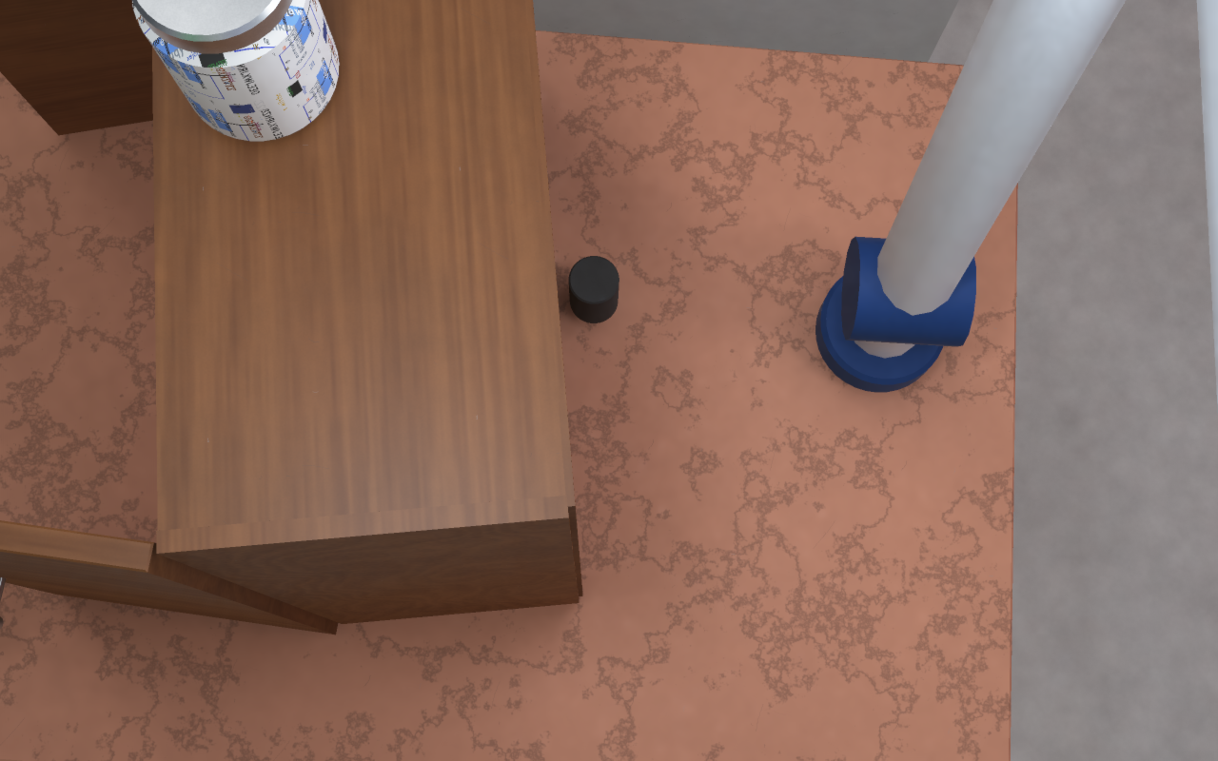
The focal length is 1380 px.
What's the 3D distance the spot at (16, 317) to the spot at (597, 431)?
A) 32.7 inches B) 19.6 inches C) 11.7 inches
B
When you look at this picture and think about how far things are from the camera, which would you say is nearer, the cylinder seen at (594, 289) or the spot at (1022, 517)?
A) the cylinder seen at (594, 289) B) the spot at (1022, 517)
A
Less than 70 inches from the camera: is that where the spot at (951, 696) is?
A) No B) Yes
B
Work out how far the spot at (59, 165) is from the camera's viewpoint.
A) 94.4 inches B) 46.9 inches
B
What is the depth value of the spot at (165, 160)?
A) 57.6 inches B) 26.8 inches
B
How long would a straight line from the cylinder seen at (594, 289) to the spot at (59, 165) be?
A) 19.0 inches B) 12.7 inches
A
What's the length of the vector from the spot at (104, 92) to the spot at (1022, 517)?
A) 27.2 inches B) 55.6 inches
B
